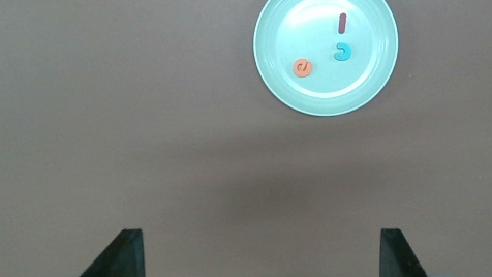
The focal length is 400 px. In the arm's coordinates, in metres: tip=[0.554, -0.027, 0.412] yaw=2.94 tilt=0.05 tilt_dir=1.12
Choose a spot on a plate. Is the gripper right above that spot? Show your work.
Plate: pixel (325, 39)
Where the gripper would land: (284, 93)
Offset right in the image ≈ 0.059 m
Offset up in the image ≈ 0.073 m
Image right, in the arm's axes = (cos(yaw), sin(yaw)) = (cos(2.94), sin(2.94)) = (-0.980, 0.200)
Image up, in the arm's axes = (-sin(yaw), cos(yaw)) = (-0.200, -0.980)
Move = offset right × image right + offset up × image up = 0.059 × (-0.980, 0.200) + 0.073 × (-0.200, -0.980) = (-0.072, -0.060) m
New position = tip + move = (0.554, -0.027) + (-0.072, -0.060) = (0.482, -0.087) m
Length of the move = √((-0.072)² + (-0.060)²) = 0.094 m
Lined up (within 0.02 m)? 0.094 ≥ 0.02, so no
